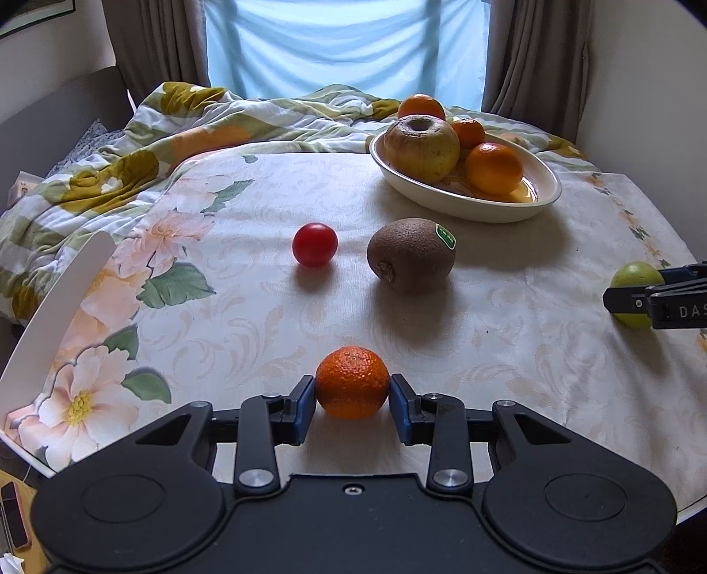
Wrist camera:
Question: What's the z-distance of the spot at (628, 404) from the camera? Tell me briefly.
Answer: Roughly 5.9 in from the viewpoint.

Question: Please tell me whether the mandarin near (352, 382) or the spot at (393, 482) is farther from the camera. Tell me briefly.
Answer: The mandarin near (352, 382) is the farther one.

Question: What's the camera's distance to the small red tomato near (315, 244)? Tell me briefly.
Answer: It's about 8.5 in away.

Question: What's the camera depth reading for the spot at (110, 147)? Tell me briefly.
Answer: I'd estimate 29.3 in.

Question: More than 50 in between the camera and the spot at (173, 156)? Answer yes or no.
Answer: No

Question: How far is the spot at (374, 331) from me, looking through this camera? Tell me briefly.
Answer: 7.6 in or so.

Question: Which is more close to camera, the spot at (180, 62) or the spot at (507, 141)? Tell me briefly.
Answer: That would be the spot at (507, 141).

